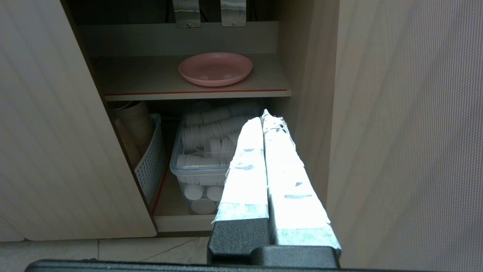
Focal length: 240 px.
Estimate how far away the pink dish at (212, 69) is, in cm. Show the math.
Real size ~ 19.5 cm
Endpoints: (178, 69), (251, 69)
Size in the image = 251 - 178 = 73 px
Distance from the camera = focal length * real size / size in the image = 240 * 19.5 / 73 = 64.1 cm
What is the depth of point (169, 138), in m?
1.03
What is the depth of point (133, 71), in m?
0.70
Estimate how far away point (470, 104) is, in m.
0.17
